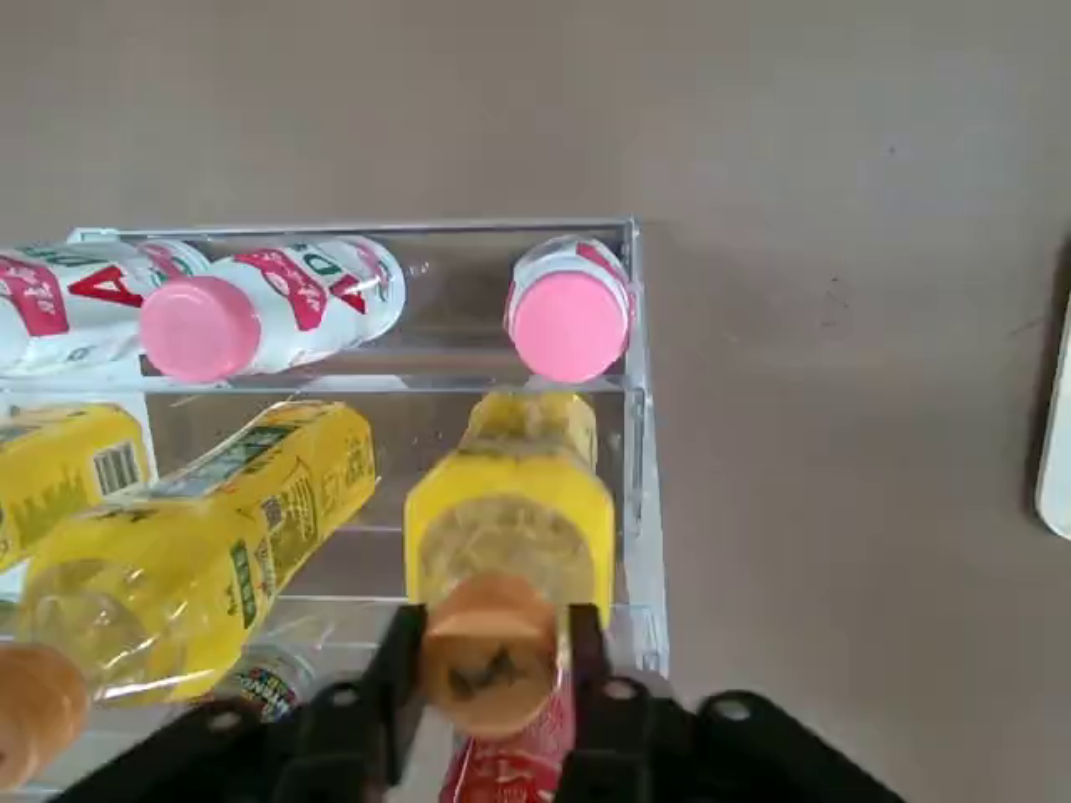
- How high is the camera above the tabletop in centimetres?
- 42.7 centimeters
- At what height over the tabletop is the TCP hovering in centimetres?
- 29.1 centimeters
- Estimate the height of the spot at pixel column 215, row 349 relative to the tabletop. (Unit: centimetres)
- 19.8 centimeters
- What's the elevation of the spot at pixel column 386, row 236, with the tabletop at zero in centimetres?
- 0.0 centimeters
